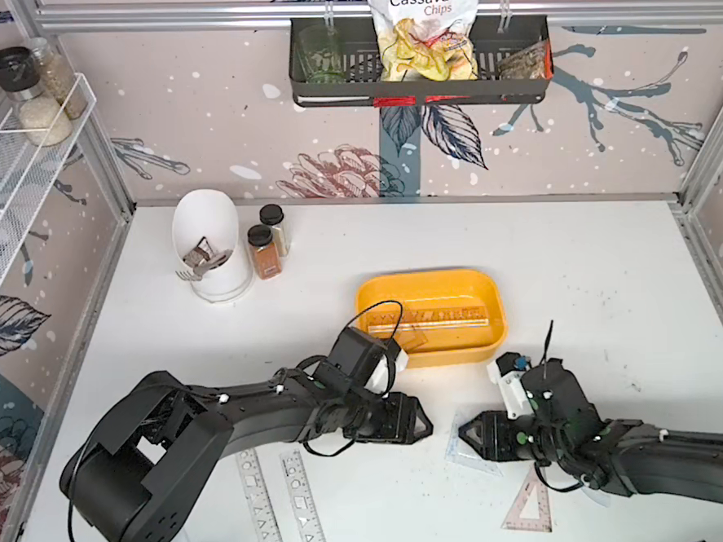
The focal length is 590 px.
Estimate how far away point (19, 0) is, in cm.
90.8
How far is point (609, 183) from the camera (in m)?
1.25
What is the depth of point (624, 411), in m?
0.96
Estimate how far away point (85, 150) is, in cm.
113.6
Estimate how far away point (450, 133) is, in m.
1.19
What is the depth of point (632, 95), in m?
1.12
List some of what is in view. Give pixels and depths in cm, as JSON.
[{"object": "white egg-shaped container", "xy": [206, 224], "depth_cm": 102.4}, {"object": "glass jar on shelf", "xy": [57, 75], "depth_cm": 86.3}, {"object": "black lid spice jar", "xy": [15, 68], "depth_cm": 78.5}, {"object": "short clear stencil ruler", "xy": [308, 519], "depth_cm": 83.5}, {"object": "brown spice bottle", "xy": [267, 254], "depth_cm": 106.0}]
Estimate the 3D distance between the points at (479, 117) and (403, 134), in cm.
15.4
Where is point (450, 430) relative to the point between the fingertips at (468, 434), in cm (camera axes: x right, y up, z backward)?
-2.5, -0.1, -2.0
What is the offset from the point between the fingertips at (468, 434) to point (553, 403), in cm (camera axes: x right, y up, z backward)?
7.6, 9.2, 17.8
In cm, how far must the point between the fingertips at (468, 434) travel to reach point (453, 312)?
22.7
